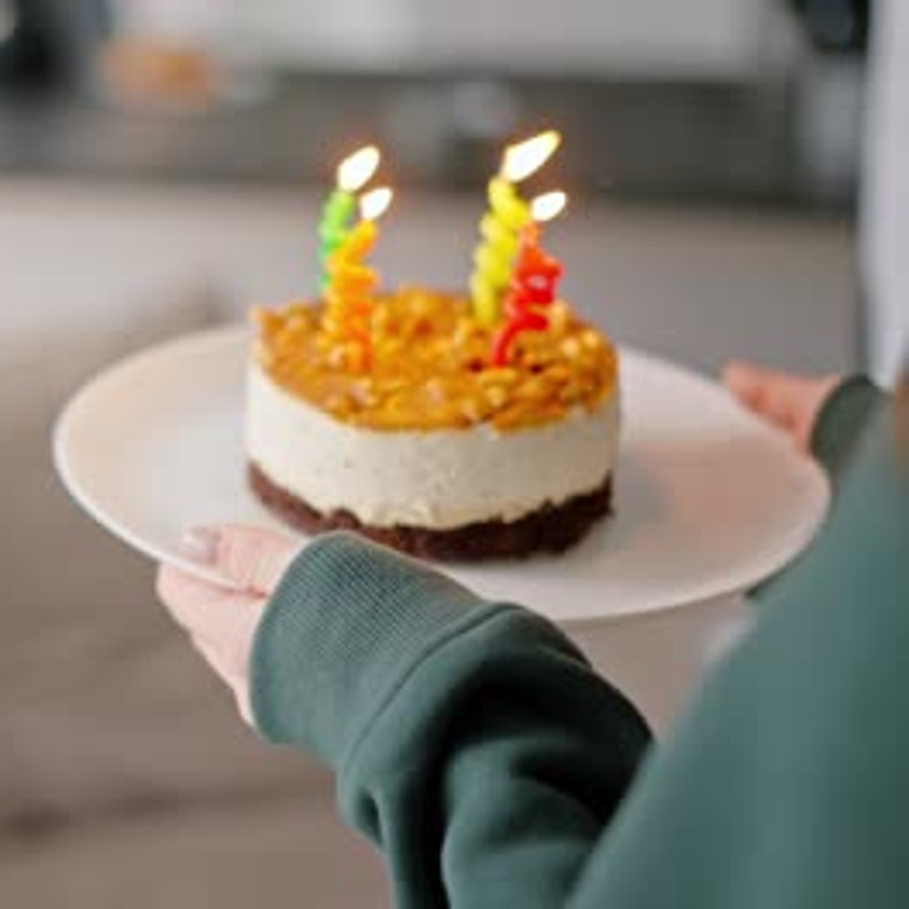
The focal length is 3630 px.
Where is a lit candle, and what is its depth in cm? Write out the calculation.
Position in the image: (504, 222)
Edge pixels: (476, 318), (531, 139)
Size in pixels = √((531 − 476)² + (318 − 139)²) = 187 px
Real size ≈ 6.4 cm
Depth = focal length × real size ÷ size in pixels = 3630 × 6.4 ÷ 187 = 124.2 cm
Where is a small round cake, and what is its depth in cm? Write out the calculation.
Position in the image: (432, 425)
Edge pixels: (249, 404), (614, 449)
Size in pixels = √((614 − 249)² + (449 − 404)²) = 368 px
Real size ≈ 12.8 cm
Depth = focal length × real size ÷ size in pixels = 3630 × 12.8 ÷ 368 = 126.3 cm
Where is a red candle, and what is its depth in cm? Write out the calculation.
Position in the image: (528, 294)
Edge pixels: (504, 363), (538, 225)
Size in pixels = √((538 − 504)² + (363 − 225)²) = 142 px
Real size ≈ 4.9 cm
Depth = focal length × real size ÷ size in pixels = 3630 × 4.9 ÷ 142 = 125.3 cm
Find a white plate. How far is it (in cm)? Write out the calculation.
Position in the image: (628, 566)
Edge pixels: (56, 435), (821, 518)
Size in pixels = √((821 − 56)² + (518 − 435)²) = 769 px
Real size ≈ 27.1 cm
Depth = focal length × real size ÷ size in pixels = 3630 × 27.1 ÷ 769 = 127.9 cm
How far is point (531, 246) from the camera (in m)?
1.234
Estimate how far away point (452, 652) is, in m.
1.091
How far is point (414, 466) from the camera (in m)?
1.255
